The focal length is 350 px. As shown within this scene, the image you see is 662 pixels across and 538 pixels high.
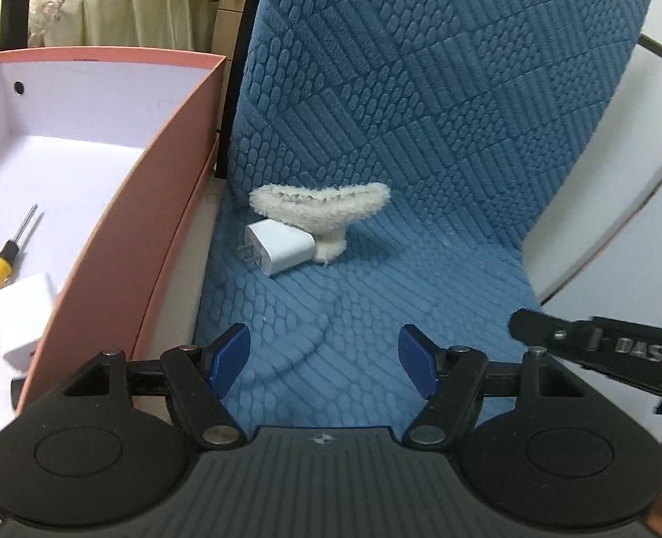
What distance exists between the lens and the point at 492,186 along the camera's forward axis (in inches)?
13.51

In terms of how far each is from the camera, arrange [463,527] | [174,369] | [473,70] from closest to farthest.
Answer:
[463,527] → [174,369] → [473,70]

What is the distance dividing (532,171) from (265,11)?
1.018 feet

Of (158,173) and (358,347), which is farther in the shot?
(358,347)

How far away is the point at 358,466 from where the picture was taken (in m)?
0.054

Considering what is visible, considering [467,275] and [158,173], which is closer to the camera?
[158,173]

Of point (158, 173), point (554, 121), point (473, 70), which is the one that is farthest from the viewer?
point (554, 121)

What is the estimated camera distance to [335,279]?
0.301 metres

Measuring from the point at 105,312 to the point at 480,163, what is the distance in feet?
1.124

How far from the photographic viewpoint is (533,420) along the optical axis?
0.195 ft

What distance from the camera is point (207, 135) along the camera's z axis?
27.6 cm

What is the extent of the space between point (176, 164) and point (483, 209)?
0.319m

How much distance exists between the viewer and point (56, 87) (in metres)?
0.253

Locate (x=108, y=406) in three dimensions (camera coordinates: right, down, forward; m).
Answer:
(-0.049, 0.032, 0.062)

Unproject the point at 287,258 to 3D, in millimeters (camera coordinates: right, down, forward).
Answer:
(-35, -9, 281)

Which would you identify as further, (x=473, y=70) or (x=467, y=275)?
(x=467, y=275)

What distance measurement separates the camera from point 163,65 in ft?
0.845

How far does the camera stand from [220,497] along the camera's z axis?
45mm

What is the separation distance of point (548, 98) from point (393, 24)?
17.6cm

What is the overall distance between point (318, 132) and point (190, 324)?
18.8 cm

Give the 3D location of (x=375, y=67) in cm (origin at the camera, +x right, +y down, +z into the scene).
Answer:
(3.6, -16.2, 24.7)

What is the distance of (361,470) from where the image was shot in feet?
0.174

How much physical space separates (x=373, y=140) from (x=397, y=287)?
0.136 meters
